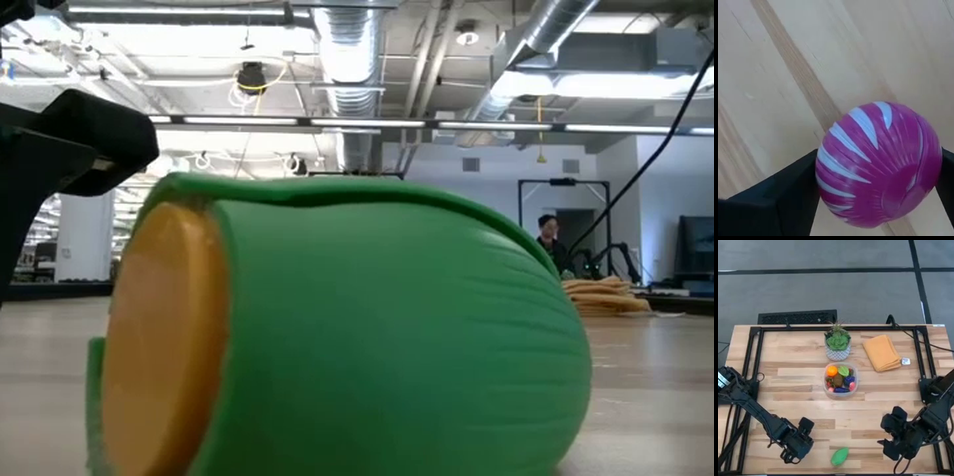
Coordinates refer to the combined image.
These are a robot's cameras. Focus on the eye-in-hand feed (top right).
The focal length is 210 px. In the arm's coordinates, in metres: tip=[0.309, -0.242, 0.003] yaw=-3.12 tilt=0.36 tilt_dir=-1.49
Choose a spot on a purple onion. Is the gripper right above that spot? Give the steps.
Purple onion: pixel (878, 162)
Where the gripper would land: (876, 157)
Gap right in the image ≈ -0.002 m
Gap up in the image ≈ 0.003 m
Image right, in the arm's axes = (cos(yaw), sin(yaw)) = (cos(-3.12), sin(-3.12)) = (-1.000, -0.022)
Image up, in the arm's axes = (-sin(yaw), cos(yaw)) = (0.022, -1.000)
Move = gap right · image right + gap up · image up = -0.002 · (-1.000, -0.022) + 0.003 · (0.022, -1.000) = (0.002, -0.003) m
New position = tip + move = (0.309, -0.242) + (0.002, -0.003) = (0.311, -0.245) m
Distance to move = √(0.002² + (-0.003)²) = 0.004 m
Lined up (within 0.02 m)? 0.004 < 0.02, so yes
